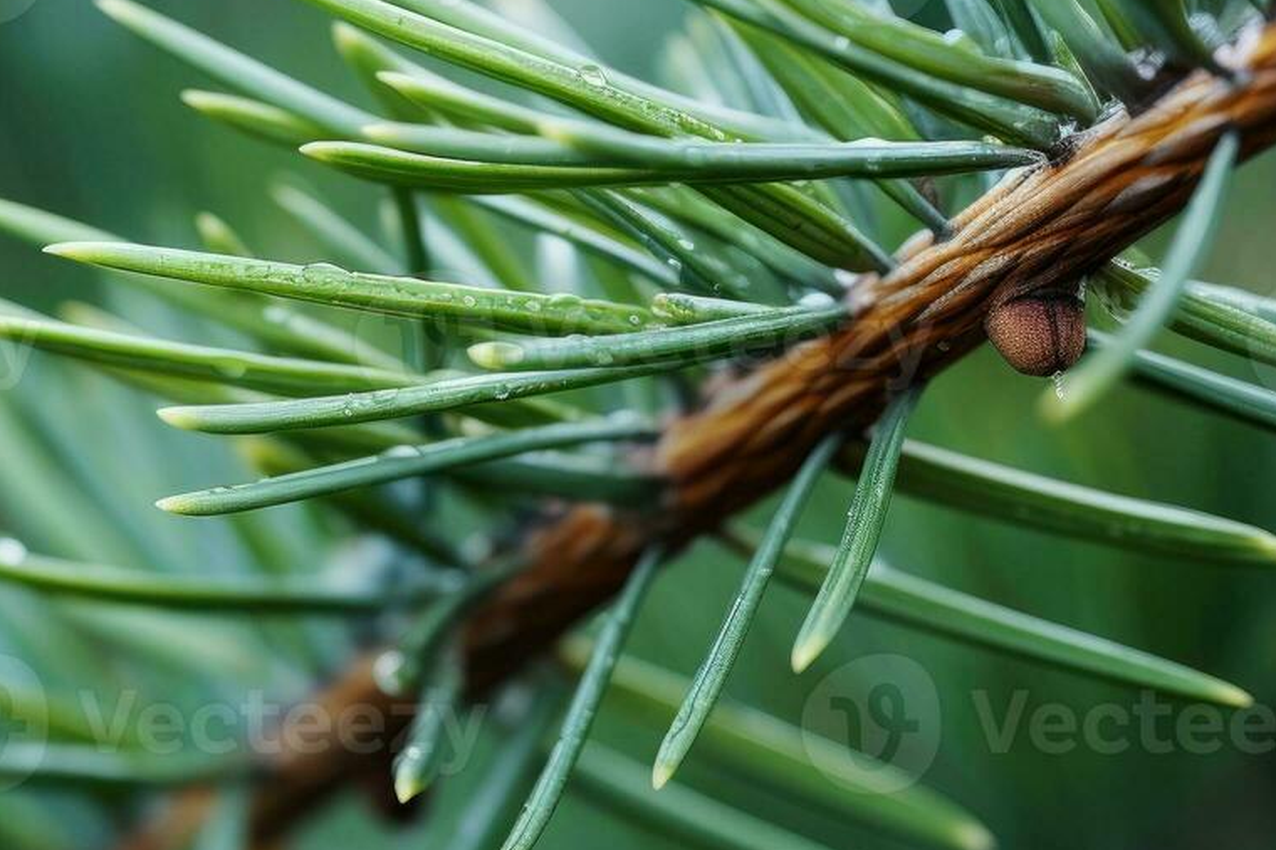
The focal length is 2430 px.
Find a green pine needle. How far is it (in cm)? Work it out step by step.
Location: (737, 619)
Opposite edges: (657, 787), (831, 434)
Size in pixels = sqrt((831 - 657)^2 + (787 - 434)^2) = 394 px
Real size: about 2.0 cm
Depth = focal length * real size / size in pixels = 2430 * 2.0 / 394 = 12.3 cm
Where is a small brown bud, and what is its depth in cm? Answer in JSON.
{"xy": [1038, 331], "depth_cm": 11.8}
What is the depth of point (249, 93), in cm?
12.8
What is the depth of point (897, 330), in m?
0.12
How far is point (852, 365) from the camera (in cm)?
12.4
